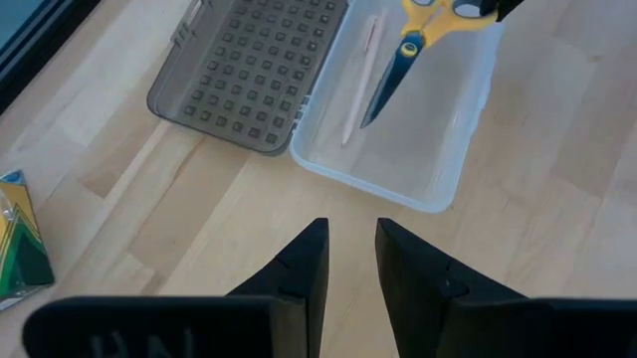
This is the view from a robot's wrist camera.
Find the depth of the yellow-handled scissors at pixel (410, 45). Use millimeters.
around 236 mm

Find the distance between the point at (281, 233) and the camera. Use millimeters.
around 279 mm

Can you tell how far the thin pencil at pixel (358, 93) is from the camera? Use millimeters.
around 304 mm

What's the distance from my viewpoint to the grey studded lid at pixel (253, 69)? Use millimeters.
around 313 mm

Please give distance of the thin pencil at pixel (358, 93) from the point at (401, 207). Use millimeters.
around 113 mm

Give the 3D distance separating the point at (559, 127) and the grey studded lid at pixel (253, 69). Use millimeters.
around 290 mm

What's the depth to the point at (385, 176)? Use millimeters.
around 286 mm

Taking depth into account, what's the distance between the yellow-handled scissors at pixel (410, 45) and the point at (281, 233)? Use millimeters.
around 181 mm

